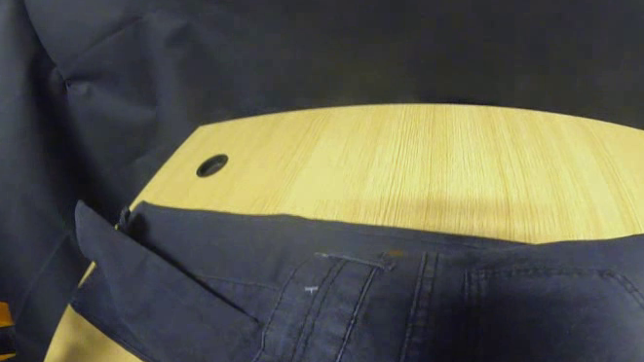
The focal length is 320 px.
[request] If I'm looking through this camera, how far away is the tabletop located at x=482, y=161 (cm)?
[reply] I'd estimate 31.6 centimetres.
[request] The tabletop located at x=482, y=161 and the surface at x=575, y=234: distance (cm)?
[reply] They're about 13.8 centimetres apart.
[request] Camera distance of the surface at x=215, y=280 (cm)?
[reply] Roughly 25.7 centimetres from the viewpoint.
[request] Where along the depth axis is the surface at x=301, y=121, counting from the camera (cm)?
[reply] It's roughly 50.1 centimetres from the lens.
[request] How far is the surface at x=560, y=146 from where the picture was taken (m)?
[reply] It's about 0.309 metres away.
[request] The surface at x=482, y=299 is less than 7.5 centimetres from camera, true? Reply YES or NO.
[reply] NO
